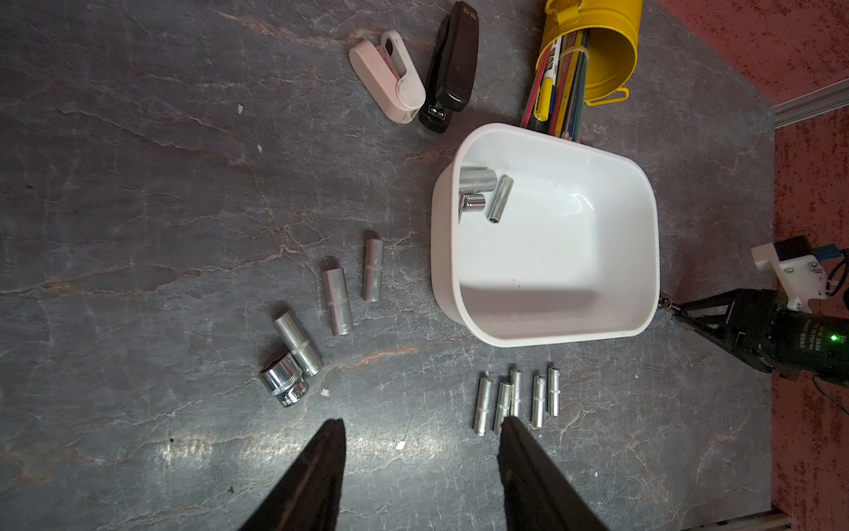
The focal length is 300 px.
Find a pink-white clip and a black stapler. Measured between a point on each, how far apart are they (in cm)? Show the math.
Pink-white clip: pixel (384, 67), depth ≈ 24.5 cm
Black stapler: pixel (452, 61), depth ≈ 24.9 cm
Gap in the image plane ≈ 5.7 cm
Depth gap = 24.9 - 24.5 = 0.4 cm
Straight-line distance = √(gap in the image plane² + depth gap²) = √(5.7² + 0.4²) = 5.7 cm
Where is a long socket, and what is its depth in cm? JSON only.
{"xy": [334, 277], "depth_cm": 23.0}
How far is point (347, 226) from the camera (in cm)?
25.0
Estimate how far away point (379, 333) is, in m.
0.255
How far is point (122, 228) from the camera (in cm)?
19.2
